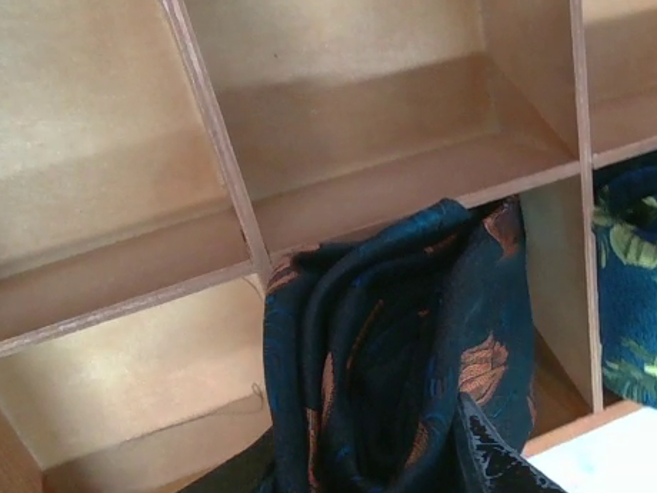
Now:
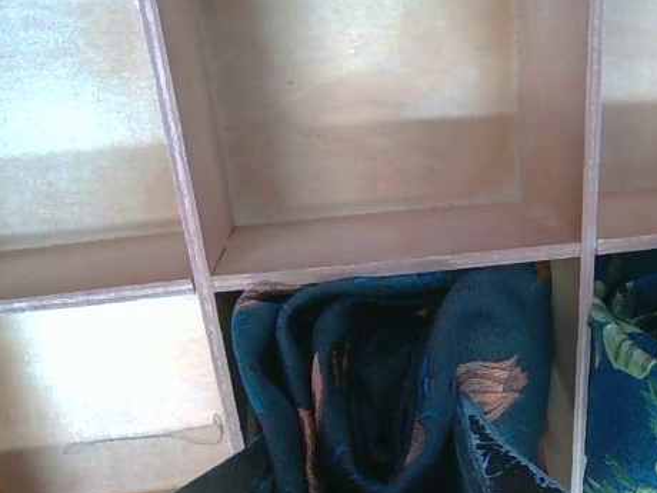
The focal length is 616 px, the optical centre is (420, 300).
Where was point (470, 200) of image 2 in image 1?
[455, 138]
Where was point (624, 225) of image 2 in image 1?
[608, 137]
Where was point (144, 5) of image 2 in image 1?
[173, 7]
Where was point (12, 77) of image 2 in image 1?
out of view
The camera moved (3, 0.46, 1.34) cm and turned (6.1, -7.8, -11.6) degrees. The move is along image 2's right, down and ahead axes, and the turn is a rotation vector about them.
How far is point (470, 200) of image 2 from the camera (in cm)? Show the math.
Match in image 1: (455, 138)
Lens distortion: small
With the camera's turn undone = (455, 138) rotated by (-6.1, 7.8, 11.6) degrees = (564, 222)
Parallax in x = 564 - 470 = 94 px
Pixels from centre = 564 - 420 = 144 px
Depth = (focal length * move right - pixels from centre * move ahead) / parallax = (616 * 3 - 144 * 1.34) / 94 = (1848 - 192.96) / 94 = 1655.04 / 94 = 17.6 cm
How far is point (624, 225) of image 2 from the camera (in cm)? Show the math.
Match in image 1: (608, 137)
Lens distortion: small
With the camera's turn undone = (608, 137) rotated by (-6.1, 7.8, 11.6) degrees = (723, 249)
Parallax in x = 723 - 624 = 99 px
Pixels from centre = 723 - 420 = 303 px
Depth = (focal length * move right - pixels from centre * move ahead) / parallax = (616 * 3 - 303 * 1.34) / 99 = (1848 - 406.02) / 99 = 1441.98 / 99 = 14.6 cm
